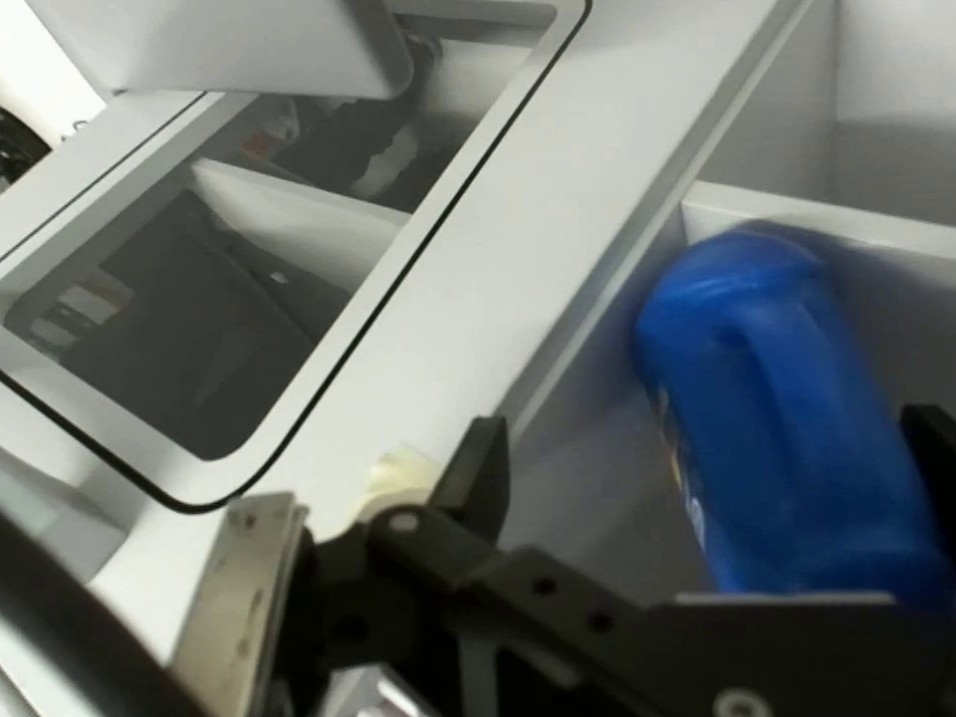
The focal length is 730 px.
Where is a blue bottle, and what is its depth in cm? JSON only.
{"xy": [790, 397], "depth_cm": 15.1}
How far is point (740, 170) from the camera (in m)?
0.228
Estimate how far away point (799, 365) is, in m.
0.154
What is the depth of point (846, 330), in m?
0.163
